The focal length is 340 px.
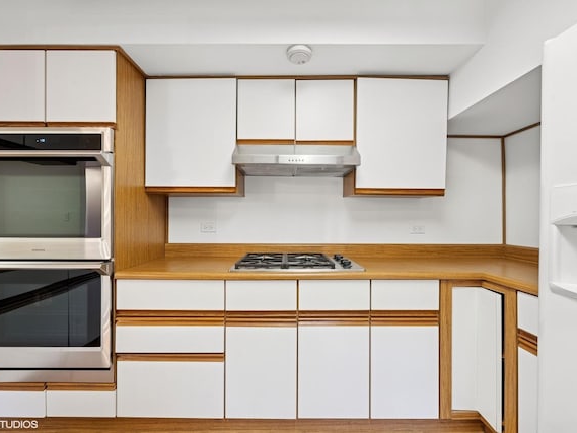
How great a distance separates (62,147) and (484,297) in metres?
2.32

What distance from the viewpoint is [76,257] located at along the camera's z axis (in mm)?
1715

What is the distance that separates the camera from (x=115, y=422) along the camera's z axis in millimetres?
1789

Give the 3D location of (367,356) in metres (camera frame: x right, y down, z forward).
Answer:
(0.42, 0.75, 1.82)

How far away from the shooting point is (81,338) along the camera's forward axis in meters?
1.74

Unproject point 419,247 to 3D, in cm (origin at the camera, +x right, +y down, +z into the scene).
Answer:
(96, 23, 252)

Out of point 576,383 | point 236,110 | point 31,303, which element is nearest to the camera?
point 576,383

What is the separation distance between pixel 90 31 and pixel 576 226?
7.45 feet

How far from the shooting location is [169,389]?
1772mm

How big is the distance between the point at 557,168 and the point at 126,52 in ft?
6.74

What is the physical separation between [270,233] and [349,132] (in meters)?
0.91

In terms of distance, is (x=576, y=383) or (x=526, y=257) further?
(x=526, y=257)

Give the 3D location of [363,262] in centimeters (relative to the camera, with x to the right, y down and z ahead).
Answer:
(50, 31, 228)

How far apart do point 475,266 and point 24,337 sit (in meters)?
2.54

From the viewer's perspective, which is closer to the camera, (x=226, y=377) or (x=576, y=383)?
(x=576, y=383)

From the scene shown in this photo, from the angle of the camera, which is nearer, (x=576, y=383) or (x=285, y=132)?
(x=576, y=383)

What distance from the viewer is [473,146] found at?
2.58m

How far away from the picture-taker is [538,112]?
6.63 ft

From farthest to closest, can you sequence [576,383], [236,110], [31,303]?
[236,110] → [31,303] → [576,383]

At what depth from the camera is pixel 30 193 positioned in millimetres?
1711

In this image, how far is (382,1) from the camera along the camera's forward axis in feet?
5.87

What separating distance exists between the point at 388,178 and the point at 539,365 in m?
1.27

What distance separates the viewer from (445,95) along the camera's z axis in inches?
85.4
